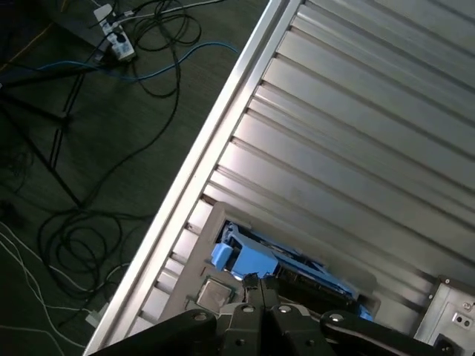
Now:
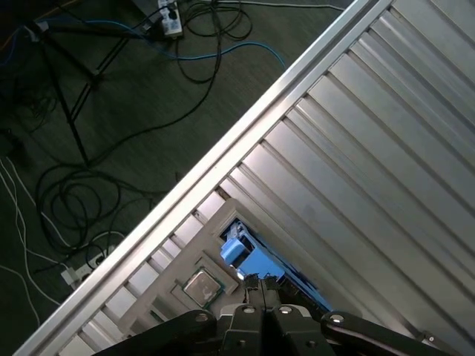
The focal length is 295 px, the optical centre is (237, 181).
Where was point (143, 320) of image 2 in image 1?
hidden
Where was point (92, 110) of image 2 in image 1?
[70, 153]
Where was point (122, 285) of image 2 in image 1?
[138, 316]
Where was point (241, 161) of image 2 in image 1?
[217, 163]
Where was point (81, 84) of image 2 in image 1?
[51, 131]
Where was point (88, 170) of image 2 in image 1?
[83, 211]
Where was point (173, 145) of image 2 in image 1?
[158, 164]
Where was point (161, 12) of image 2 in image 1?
[108, 39]
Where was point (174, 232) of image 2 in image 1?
[172, 250]
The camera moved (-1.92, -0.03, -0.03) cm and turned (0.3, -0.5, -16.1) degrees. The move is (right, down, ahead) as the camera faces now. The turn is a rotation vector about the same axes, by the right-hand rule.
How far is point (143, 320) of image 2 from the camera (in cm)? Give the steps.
In image 1: hidden, so can't triangulate
Depth by eye ≈ 34.0 cm
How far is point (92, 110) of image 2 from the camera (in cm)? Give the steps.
In image 1: (70, 153)
Lens distortion: small
Corrected for the turn = (70, 153) rotated by (-0.3, 0.5, 16.1) degrees = (87, 110)
Parallax in x = 87 − 92 = -5 px, too small to triangulate
Depth by eye ≈ 118.1 cm
